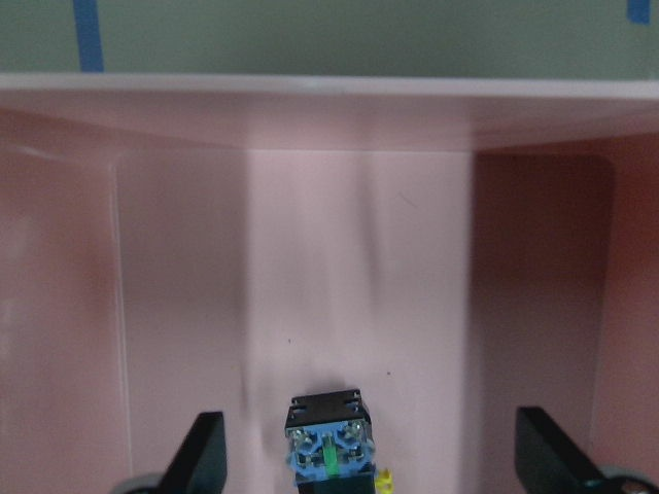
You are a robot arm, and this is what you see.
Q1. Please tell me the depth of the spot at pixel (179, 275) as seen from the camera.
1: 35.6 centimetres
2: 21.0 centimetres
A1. 2

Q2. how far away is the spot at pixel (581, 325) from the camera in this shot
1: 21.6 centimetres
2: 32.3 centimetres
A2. 1

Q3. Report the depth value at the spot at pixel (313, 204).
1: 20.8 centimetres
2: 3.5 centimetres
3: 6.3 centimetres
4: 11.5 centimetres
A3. 1

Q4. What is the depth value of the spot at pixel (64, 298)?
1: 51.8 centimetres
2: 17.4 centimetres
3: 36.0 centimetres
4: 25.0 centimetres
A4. 2

